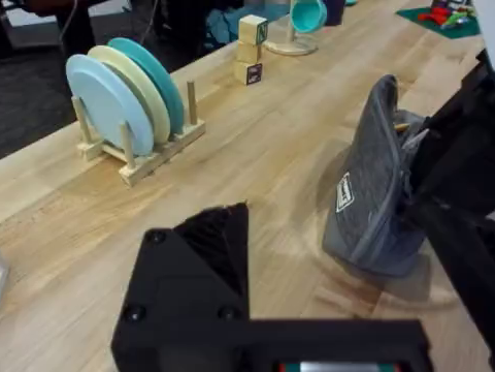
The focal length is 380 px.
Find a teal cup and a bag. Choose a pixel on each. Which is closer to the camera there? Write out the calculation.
Teal cup: at (306, 21), depth ≈ 62.6 cm
Bag: at (372, 241), depth ≈ 29.9 cm
Comparison: 29.9 < 62.6
Closer to the camera: bag
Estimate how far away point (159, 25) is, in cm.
275.8
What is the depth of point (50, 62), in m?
2.359
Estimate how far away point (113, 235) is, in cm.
34.5
